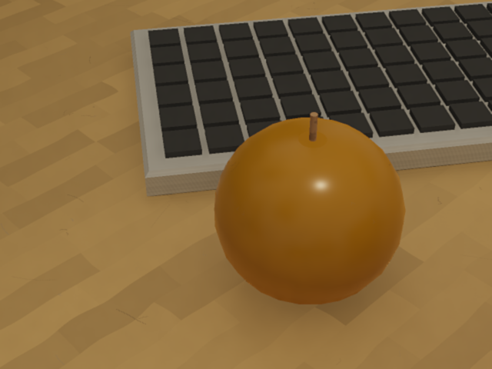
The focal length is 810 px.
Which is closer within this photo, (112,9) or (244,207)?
(244,207)

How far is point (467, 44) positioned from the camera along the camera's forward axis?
0.418m

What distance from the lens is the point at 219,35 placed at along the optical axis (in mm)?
433

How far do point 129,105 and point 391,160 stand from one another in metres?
0.135

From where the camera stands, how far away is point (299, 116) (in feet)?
1.211

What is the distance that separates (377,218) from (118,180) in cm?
13.6

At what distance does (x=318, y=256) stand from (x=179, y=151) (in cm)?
10.6

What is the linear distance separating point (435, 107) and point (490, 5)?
0.113m

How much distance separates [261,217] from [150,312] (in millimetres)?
64

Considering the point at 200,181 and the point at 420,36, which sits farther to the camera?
the point at 420,36

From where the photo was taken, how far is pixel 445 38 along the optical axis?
423mm

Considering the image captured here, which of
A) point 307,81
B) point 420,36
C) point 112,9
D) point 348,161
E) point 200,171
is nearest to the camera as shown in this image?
point 348,161

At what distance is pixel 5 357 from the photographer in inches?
11.11

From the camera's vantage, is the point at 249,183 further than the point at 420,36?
No

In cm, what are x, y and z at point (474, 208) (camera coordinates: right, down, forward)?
(9.7, 1.0, 34.3)

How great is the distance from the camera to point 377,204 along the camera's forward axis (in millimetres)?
267

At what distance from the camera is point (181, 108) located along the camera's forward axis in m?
0.373

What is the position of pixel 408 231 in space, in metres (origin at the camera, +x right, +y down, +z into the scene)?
(0.067, 0.019, 0.332)

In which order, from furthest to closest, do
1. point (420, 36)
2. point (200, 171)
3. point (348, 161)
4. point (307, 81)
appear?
1. point (420, 36)
2. point (307, 81)
3. point (200, 171)
4. point (348, 161)

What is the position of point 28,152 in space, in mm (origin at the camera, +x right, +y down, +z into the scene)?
(-101, -15, 376)

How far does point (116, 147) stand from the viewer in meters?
0.379

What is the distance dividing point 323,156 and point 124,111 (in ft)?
0.528

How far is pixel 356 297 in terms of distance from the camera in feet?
0.996
